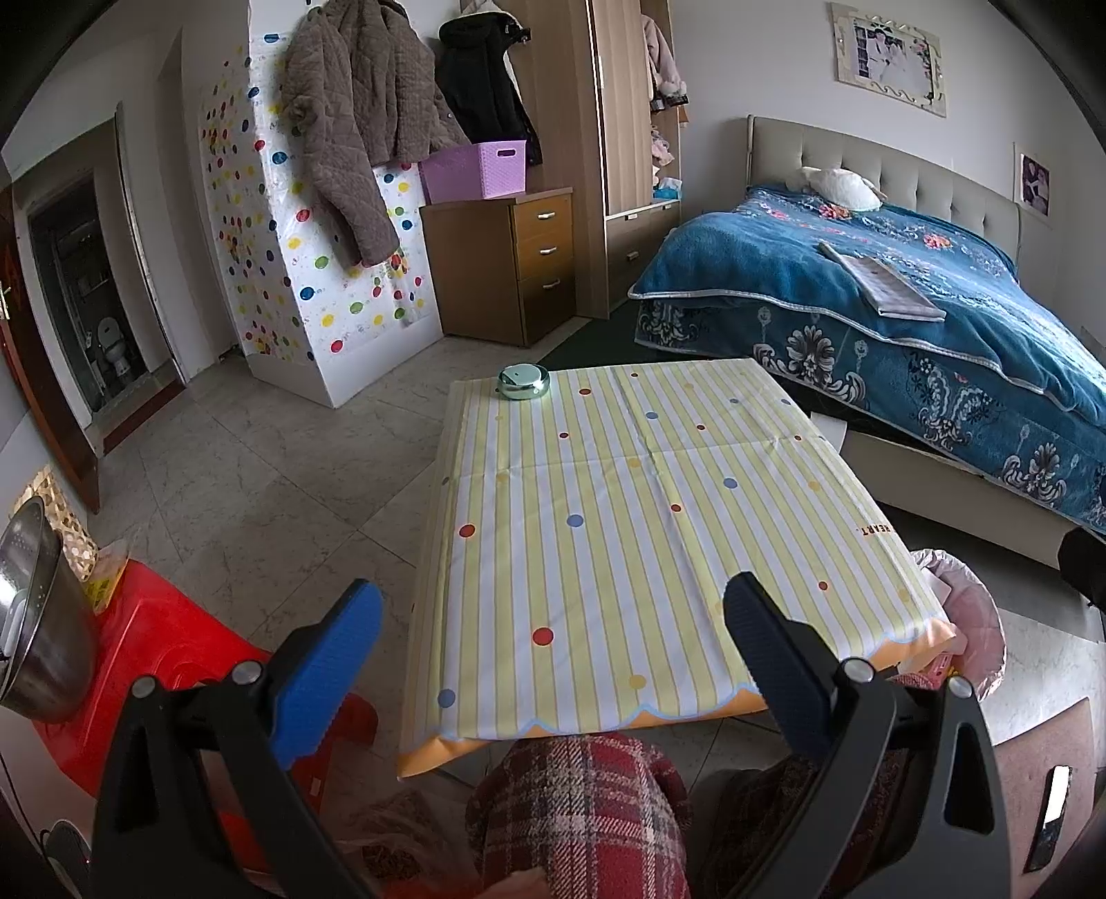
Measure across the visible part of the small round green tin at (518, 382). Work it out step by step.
Actual size: about 6.7 cm
Edge pixels: (497, 382), (549, 382)
Apparent size = 549 - 497 = 52 px
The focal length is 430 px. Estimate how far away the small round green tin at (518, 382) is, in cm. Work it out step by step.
Depth = focal length * actual size / apparent size = 430 * 6.7 / 52 = 55.4 cm
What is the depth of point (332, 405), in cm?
140.8
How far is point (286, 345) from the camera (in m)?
1.338
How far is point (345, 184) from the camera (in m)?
0.946
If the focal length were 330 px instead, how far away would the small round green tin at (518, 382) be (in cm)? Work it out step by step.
Depth = focal length * actual size / apparent size = 330 * 6.7 / 52 = 42.5 cm
